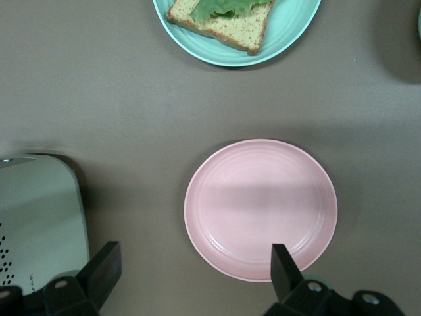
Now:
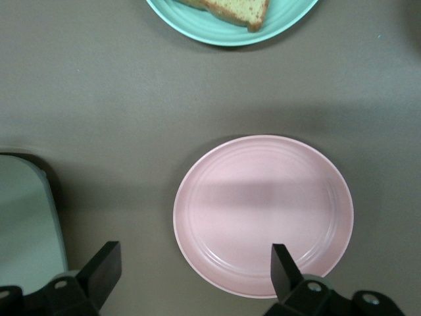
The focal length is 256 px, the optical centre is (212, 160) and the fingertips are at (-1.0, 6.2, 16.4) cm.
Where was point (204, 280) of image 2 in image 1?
[210, 268]
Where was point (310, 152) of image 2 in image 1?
[301, 154]
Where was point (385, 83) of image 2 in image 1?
[361, 97]
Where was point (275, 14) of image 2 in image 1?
[270, 41]
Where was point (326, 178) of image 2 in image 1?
[315, 178]
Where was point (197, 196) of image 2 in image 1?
[205, 193]
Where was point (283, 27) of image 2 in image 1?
[276, 51]
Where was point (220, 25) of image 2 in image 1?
[225, 49]
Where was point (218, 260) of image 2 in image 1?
[223, 249]
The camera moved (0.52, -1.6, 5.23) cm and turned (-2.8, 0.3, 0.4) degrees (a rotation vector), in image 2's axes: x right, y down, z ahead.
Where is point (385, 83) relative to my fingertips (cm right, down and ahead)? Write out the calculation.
Same point in image 1: (361, 97)
Lens distortion: small
Corrected for the turn = (361, 97) rotated by (2.8, -0.3, -0.4) degrees = (361, 83)
Parallax in x = 361 − 385 = -24 px
Pixels from centre = 361 − 212 = 149 px
Depth = (focal length × move right − pixels from centre × move ahead) / parallax = (256 × 0.52 − 149 × 5.23) / (-24) = (133.12 − 779.27) / (-24) = -646.15 / (-24) = 26.9 cm
Right of the camera ≈ 18.4 cm
Down from the camera ≈ -8.2 cm
Offset = (right, down, depth) − fingertips = (18.4, -8.2, 26.9) − (-1.0, 6.2, 16.4) = (19.4, -14.4, 10.5) cm
Between the fingers? no
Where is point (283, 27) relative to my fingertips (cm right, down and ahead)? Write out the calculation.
Same point in image 1: (276, 51)
Lens distortion: small
Corrected for the turn = (276, 51) rotated by (2.8, -0.3, -0.4) degrees = (275, 36)
Parallax in y = 36 − 27 = 9 px, too small to triangulate
Depth by eye ≈ 24.3 cm
Right of the camera ≈ 6.8 cm
Down from the camera ≈ -12.8 cm
Offset = (right, down, depth) − fingertips = (6.8, -12.8, 24.3) − (-1.0, 6.2, 16.4) = (7.8, -19.0, 7.9) cm
Between the fingers? no
